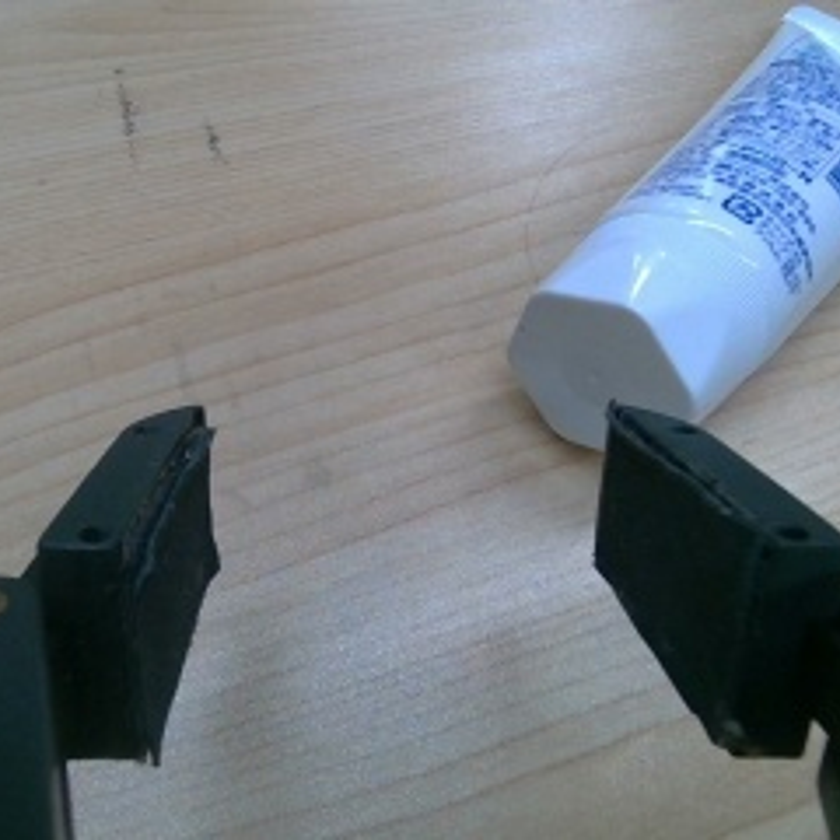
Which direction, right or left, would you tug the white cap at (656, 320) to get it farther from the middle of the image?
=> Right.
Would the white cap at (656, 320) be in the half of this photo touching the neighbouring image if the neighbour went on the right?
=> Yes.
